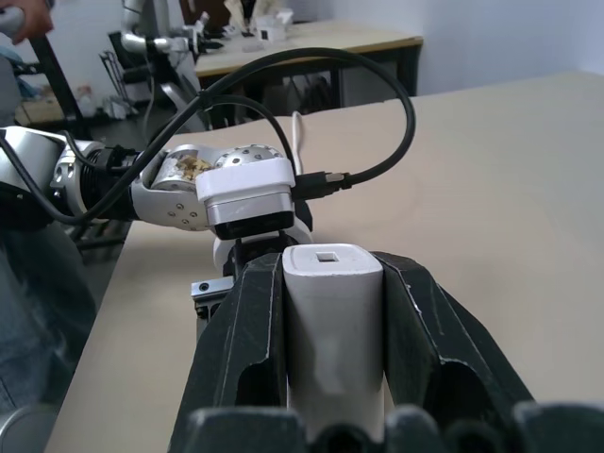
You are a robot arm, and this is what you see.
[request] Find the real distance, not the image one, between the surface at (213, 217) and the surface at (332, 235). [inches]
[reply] ~7.2 inches.
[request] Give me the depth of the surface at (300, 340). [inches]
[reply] ~3.1 inches.
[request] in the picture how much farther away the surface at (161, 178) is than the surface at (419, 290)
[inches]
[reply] ~7.9 inches.
